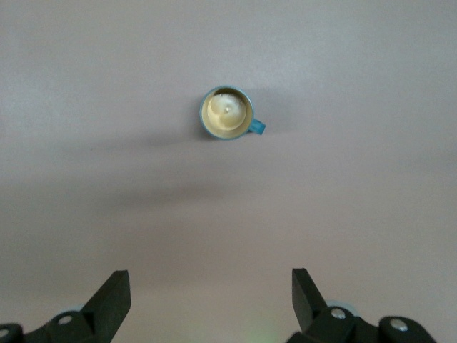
### Could a parallel gripper set to 6 inches close around the cup? Write 1 for yes and 0 for no.
1

### At what distance from the camera does the handle appear? A rough figure will do. Spell it out.
Nineteen inches.

